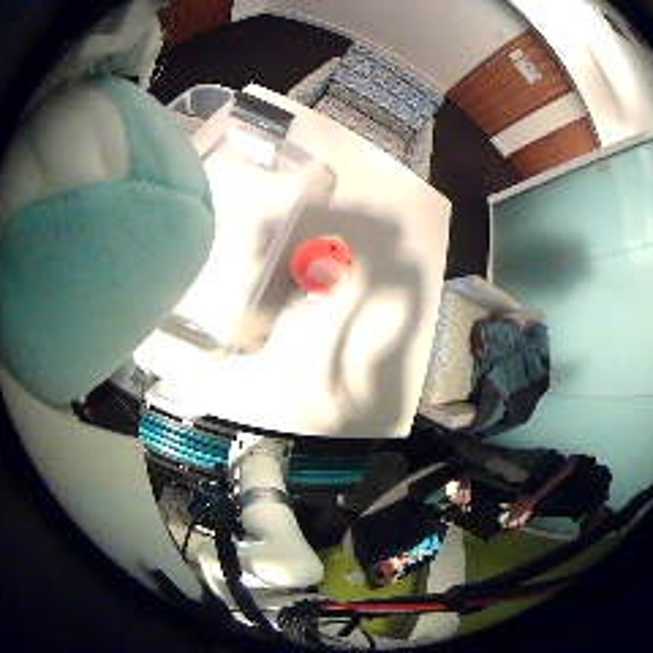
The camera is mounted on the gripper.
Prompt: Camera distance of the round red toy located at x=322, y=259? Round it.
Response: The round red toy located at x=322, y=259 sits about 35 cm away.

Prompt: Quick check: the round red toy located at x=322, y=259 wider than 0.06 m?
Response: yes

